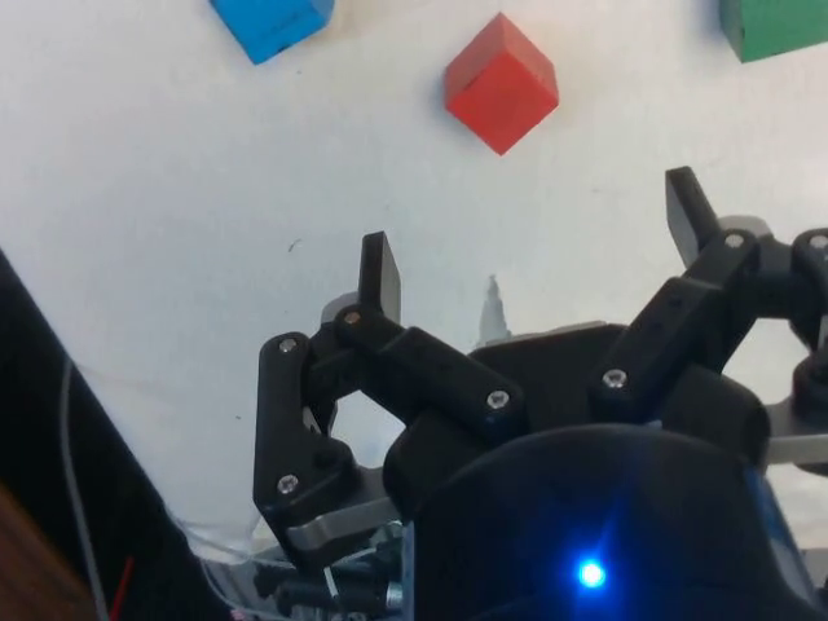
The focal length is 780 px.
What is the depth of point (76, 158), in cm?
55.5
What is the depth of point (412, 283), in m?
0.619
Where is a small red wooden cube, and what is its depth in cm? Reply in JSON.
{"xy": [501, 84], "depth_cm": 45.2}
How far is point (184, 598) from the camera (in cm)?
111.9
